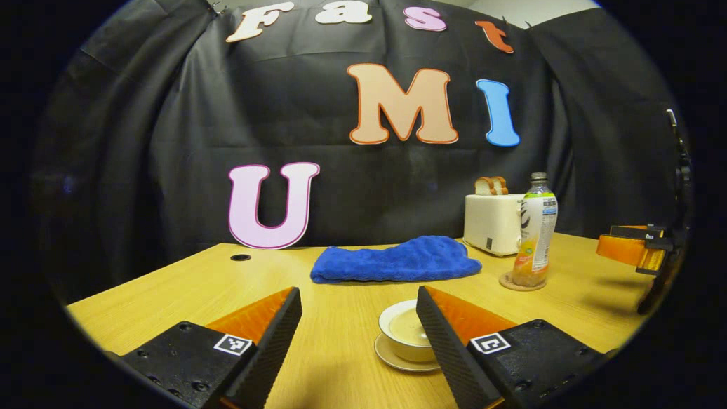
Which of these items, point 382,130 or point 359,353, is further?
point 382,130

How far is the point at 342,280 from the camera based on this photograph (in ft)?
1.300

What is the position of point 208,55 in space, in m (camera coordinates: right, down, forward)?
(-0.606, -0.649, 0.526)

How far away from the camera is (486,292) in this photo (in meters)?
0.292

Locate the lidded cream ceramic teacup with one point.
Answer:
[406,332]

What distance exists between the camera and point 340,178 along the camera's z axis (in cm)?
66.9

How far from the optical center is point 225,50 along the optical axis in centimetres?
55.3

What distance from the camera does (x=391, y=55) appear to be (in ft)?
2.122

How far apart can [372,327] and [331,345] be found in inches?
2.43

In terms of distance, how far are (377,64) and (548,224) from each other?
0.740m

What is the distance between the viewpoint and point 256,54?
58.3cm

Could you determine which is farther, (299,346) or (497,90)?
(497,90)

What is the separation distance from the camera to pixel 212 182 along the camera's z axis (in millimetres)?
602

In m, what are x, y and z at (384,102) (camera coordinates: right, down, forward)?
(0.068, -0.368, 0.649)

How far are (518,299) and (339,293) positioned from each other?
0.937ft

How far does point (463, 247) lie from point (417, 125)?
0.454m

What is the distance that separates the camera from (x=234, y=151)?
61.2cm
